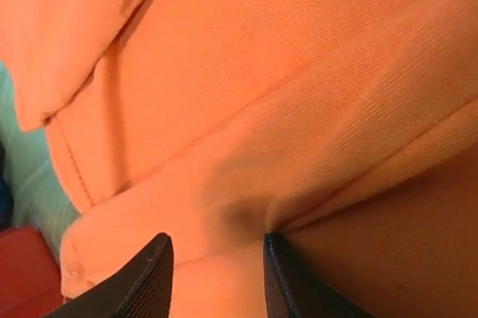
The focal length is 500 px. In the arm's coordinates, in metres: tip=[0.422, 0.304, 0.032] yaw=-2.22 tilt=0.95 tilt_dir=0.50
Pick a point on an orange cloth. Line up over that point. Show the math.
Orange cloth: at (379, 71)
Spot straight below the gripper: (240, 234)
Offset right in the image: about 0.041 m
Offset up in the image: about 0.063 m
Image right, in the arm's axes = (cos(yaw), sin(yaw)) = (cos(-2.22), sin(-2.22)) = (-0.605, -0.797)
Image up, in the arm's axes = (-sin(yaw), cos(yaw)) = (0.797, -0.605)
Move = offset right * image right + offset up * image up = 0.041 * (-0.605, -0.797) + 0.063 * (0.797, -0.605) = (0.025, -0.071) m
New position = tip + move = (0.422, 0.304) + (0.025, -0.071) = (0.447, 0.233) m
Length of the move = sqrt(0.025^2 + (-0.071)^2) = 0.075 m
Lined up before moving (within 0.02 m)? 0.075 >= 0.02, so no
